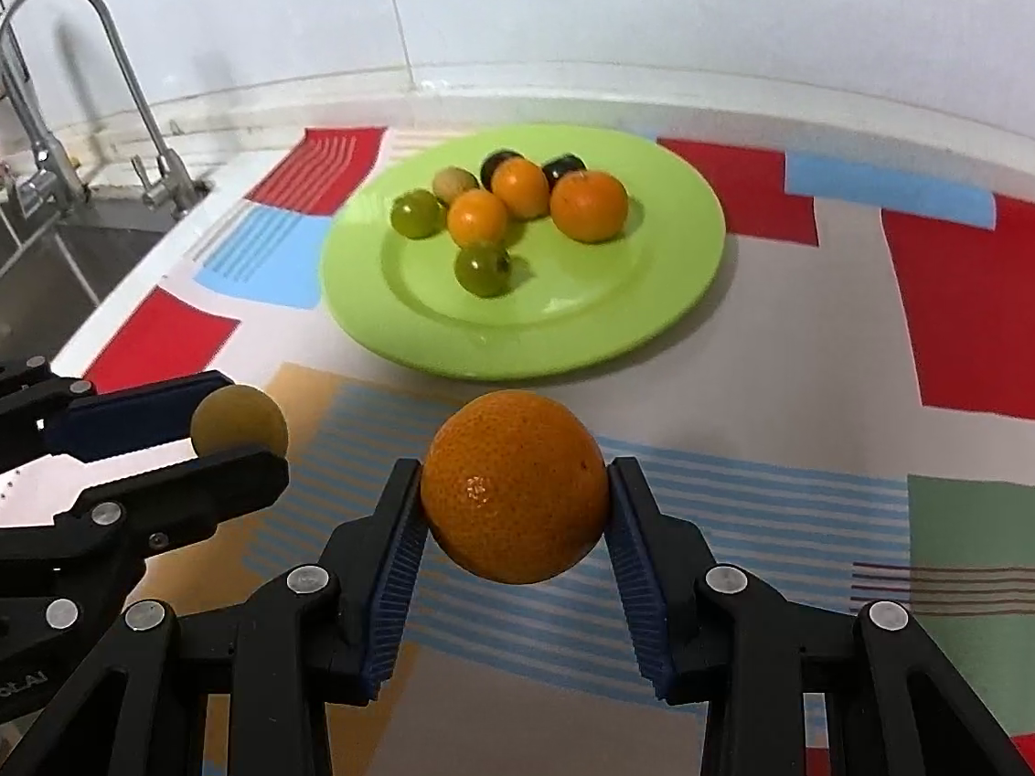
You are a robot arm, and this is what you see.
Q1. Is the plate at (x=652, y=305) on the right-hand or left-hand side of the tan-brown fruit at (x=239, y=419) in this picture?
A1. right

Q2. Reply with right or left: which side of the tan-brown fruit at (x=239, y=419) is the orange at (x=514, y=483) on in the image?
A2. right

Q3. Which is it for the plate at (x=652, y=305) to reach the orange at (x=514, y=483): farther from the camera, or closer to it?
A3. closer

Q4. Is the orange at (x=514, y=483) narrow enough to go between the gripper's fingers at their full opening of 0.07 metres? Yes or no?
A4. Yes

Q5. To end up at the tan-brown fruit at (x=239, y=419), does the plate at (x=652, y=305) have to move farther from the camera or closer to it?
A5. closer

